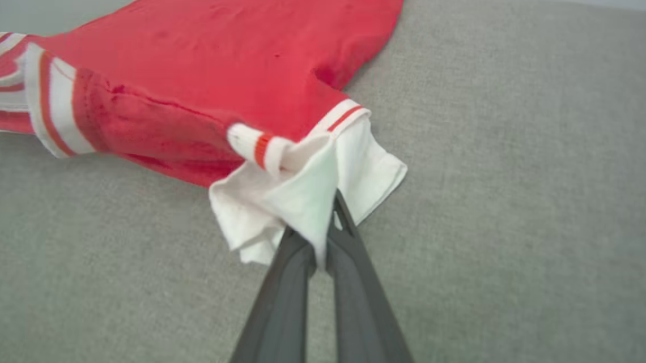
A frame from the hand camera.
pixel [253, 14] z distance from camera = 26.4 centimeters.
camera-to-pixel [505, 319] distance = 12.5 centimeters.
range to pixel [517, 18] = 23.3 centimeters.
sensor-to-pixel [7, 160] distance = 21.4 centimeters.
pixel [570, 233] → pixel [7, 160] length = 40.3 centimeters.
